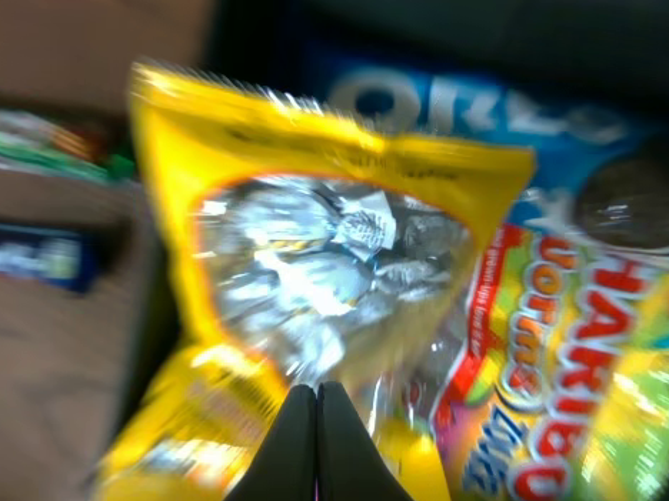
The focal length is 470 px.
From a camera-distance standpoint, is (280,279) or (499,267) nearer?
(280,279)

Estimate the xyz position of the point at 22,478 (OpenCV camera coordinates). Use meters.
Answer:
(-0.186, 0.136, 0.264)

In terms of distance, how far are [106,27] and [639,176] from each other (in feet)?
0.742

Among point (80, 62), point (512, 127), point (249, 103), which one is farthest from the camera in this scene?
point (80, 62)

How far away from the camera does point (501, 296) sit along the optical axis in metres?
0.172

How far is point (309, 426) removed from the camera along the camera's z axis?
0.074m

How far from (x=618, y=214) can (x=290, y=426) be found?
12.8 cm

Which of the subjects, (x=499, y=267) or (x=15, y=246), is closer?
(x=499, y=267)

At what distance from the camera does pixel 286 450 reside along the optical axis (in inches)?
2.58

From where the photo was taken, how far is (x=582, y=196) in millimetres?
148

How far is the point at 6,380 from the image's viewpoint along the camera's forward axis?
0.255 metres

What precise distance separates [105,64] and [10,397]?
19.5 cm

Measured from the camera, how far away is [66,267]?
0.673 feet

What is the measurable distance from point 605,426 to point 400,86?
0.465 ft

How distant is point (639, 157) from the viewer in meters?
0.142

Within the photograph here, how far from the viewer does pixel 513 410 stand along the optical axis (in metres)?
0.174

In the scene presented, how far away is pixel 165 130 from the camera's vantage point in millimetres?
126

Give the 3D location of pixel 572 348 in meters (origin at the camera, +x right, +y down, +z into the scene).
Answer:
(0.085, 0.036, 0.171)

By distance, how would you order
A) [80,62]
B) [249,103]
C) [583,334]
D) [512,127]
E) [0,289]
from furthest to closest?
[0,289], [80,62], [583,334], [512,127], [249,103]

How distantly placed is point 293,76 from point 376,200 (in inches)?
2.34

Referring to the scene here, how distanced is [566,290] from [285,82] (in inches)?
4.96

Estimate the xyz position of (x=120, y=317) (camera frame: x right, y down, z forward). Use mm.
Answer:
(-110, 35, 233)
